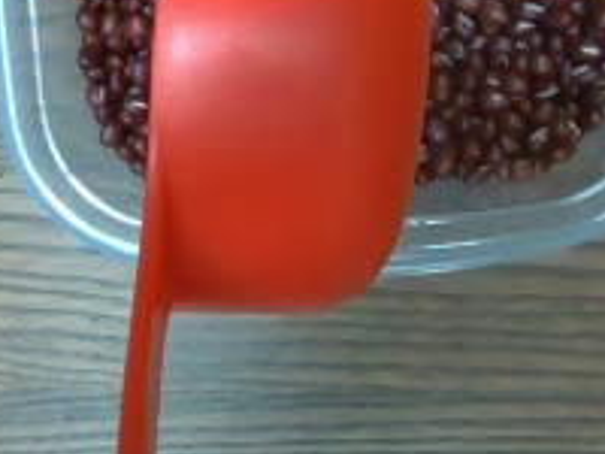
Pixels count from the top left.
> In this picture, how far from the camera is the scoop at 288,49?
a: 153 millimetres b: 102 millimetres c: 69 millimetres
b
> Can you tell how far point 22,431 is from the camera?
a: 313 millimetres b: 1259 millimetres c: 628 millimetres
a
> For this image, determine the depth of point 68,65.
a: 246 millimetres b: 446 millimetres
a
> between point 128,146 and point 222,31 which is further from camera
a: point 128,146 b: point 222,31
a
